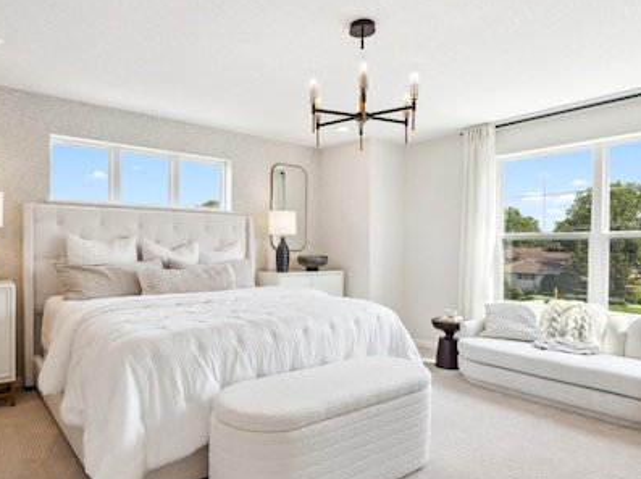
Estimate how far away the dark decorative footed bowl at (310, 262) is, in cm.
535.9
